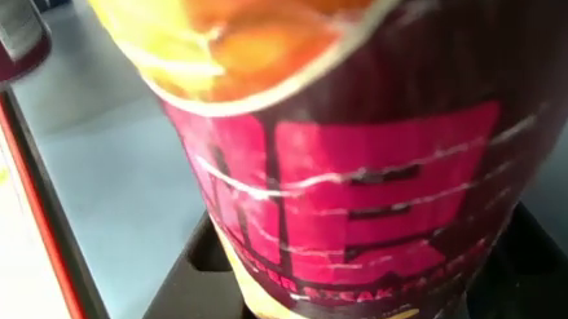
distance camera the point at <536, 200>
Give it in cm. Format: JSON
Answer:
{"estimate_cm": 17.8}
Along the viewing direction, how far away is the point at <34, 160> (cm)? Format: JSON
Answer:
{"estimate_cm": 24.1}
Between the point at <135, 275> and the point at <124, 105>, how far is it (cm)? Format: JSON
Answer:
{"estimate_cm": 11.1}
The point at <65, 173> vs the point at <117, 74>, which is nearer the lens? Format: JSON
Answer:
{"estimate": "point at <65, 173>"}
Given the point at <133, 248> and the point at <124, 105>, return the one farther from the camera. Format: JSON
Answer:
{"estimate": "point at <124, 105>"}
